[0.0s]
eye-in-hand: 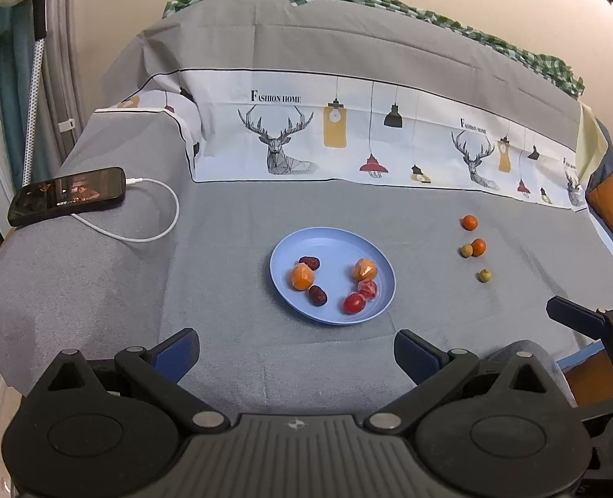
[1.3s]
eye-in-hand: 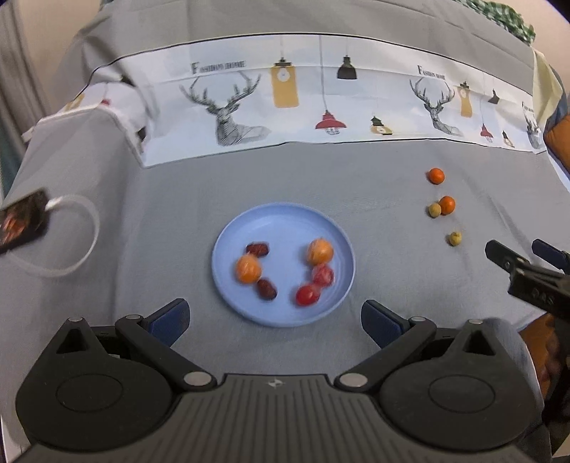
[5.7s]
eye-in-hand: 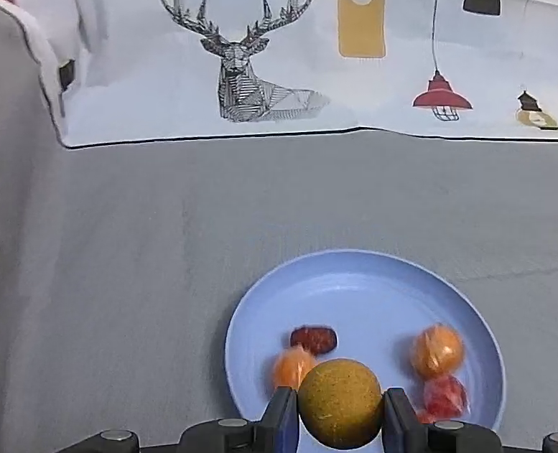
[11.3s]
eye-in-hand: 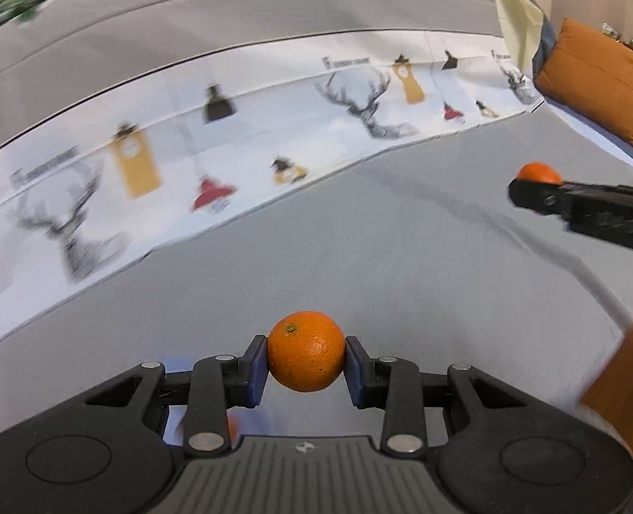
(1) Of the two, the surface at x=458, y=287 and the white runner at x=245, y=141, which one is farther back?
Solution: The white runner at x=245, y=141
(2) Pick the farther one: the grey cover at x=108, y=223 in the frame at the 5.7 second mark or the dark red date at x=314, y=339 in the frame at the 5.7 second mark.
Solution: The grey cover
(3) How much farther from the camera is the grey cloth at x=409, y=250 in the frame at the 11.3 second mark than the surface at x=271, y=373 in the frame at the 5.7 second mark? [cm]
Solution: 8.4 cm
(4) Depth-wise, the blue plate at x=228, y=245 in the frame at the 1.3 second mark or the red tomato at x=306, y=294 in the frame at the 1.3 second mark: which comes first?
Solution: The red tomato
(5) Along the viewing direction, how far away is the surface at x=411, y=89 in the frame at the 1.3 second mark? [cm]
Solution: Approximately 59.9 cm
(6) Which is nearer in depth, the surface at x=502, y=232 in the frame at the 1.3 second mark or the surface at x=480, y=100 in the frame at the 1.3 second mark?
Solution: The surface at x=502, y=232 in the frame at the 1.3 second mark
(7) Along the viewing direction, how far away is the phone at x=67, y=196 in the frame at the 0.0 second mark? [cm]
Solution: Approximately 26.9 cm
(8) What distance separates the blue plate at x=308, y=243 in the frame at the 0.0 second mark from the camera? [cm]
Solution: Approximately 51.1 cm
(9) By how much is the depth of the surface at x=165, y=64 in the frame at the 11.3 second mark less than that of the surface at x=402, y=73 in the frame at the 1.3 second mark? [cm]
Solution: 11.9 cm
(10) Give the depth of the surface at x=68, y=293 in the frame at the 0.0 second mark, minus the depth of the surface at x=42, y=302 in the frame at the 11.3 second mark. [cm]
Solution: -17.5 cm
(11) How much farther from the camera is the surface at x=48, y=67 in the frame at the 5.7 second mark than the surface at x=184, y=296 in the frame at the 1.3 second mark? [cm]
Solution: 11.9 cm
